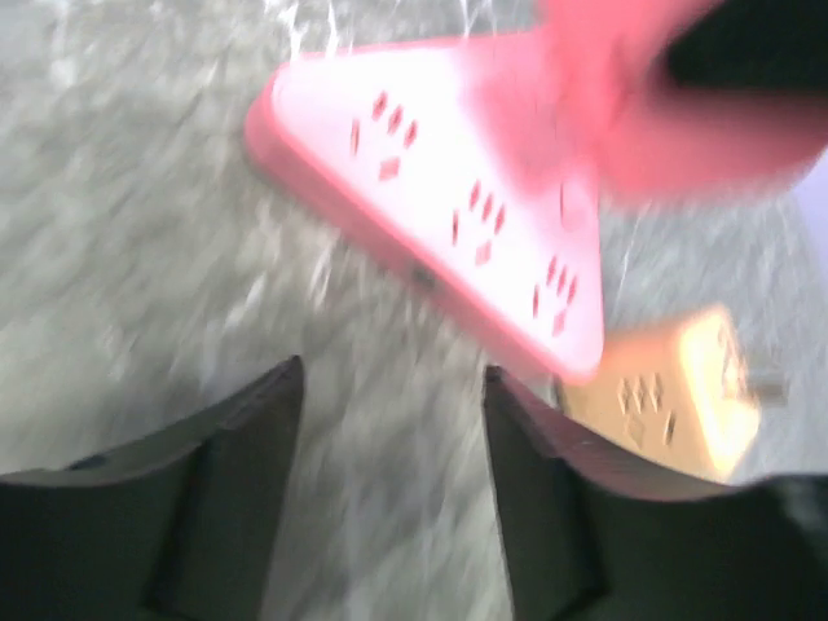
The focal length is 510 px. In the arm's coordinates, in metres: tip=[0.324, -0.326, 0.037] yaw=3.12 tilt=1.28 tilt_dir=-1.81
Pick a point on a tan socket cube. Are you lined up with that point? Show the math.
Tan socket cube: at (666, 395)
Going straight down, the gripper lands at: (354, 384)
Error right in the image ≈ 0.103 m
Error up in the image ≈ 0.001 m
Image right, in the arm's axes = (cos(yaw), sin(yaw)) = (cos(3.12), sin(3.12)) = (-1.000, 0.022)
Image up, in the arm's axes = (-sin(yaw), cos(yaw)) = (-0.022, -1.000)
Move = error right · image right + error up · image up = 0.103 · (-1.000, 0.022) + 0.001 · (-0.022, -1.000) = (-0.103, 0.001) m
Target = tip + move = (0.324, -0.326) + (-0.103, 0.001) = (0.221, -0.325) m
Length of the move = √((-0.103)² + 0.001²) = 0.103 m
Lined up (within 0.02 m)? 0.103 ≥ 0.02, so no
